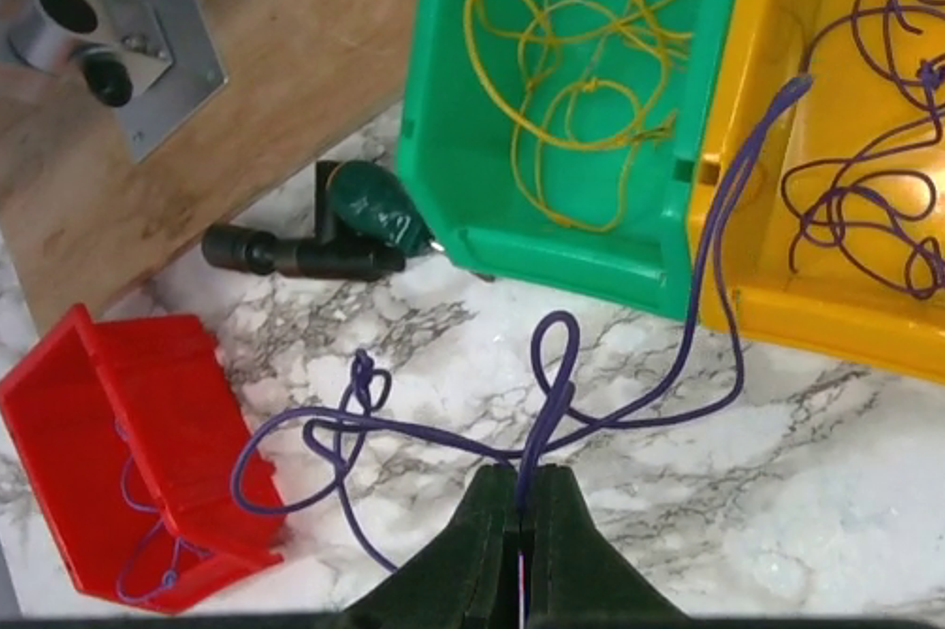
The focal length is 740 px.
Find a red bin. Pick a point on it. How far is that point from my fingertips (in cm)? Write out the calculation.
Where the fingertips would meet: at (530, 480), depth ≈ 14.9 cm
Red bin: at (110, 392), depth ≈ 40.2 cm
Ahead = object depth − fingertip depth = 40.2 − 14.9 = 25.3 cm
Right of the fingertips ≈ -24.1 cm
Down from the fingertips ≈ -1.4 cm
Straight-line distance = √(ahead² + right² + down²) = √(25.3² + (-24.1)² + (-1.4)²) = 35.0 cm
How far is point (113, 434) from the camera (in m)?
0.499
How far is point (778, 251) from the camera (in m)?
0.299
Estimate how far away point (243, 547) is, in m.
0.422
